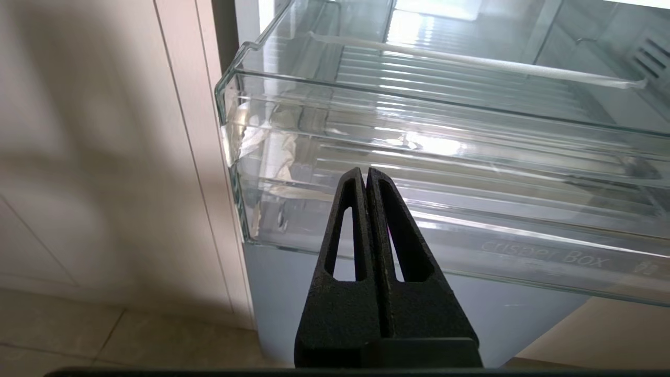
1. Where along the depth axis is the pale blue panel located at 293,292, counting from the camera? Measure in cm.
68.6 cm
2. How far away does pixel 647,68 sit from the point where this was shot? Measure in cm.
44.8 cm
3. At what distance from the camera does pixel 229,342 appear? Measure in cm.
101.8 cm
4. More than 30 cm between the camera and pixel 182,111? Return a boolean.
True
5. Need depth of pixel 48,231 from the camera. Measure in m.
0.786 m
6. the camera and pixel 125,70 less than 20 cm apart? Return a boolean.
False
